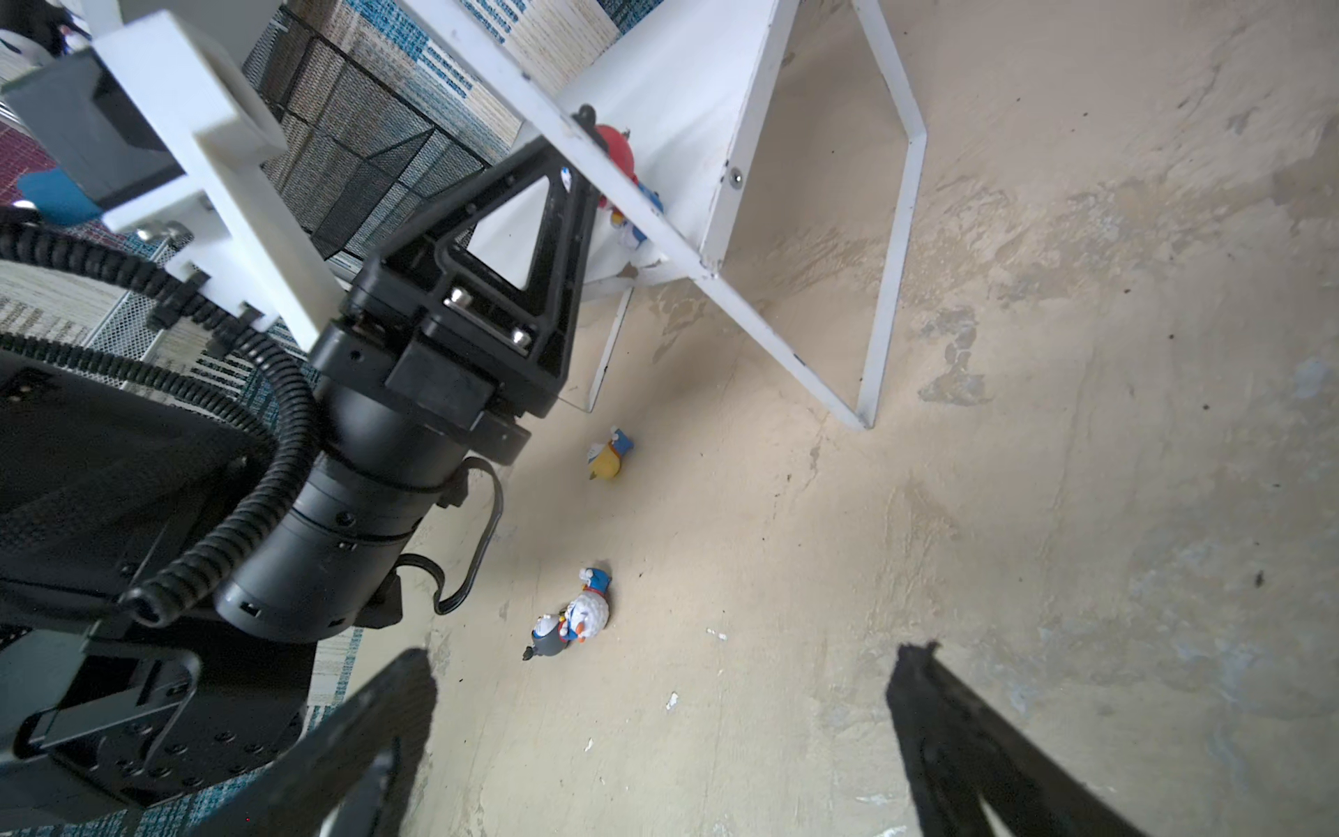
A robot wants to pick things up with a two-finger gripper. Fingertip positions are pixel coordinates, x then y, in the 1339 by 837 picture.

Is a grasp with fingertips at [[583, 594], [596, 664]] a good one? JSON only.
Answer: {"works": true}

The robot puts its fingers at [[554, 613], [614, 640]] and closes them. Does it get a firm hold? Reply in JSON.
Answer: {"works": true}

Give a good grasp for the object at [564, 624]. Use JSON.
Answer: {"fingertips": [[563, 601], [618, 608]]}

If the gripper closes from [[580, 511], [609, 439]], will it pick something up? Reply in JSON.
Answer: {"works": false, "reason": "misses"}

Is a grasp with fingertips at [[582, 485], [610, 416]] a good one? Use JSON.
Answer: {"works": false, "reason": "misses"}

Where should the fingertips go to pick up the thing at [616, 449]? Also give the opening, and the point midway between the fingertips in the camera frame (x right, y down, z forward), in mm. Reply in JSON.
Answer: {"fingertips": [[599, 493], [631, 421]], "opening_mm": 65, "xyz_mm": [-41, 37, 415]}

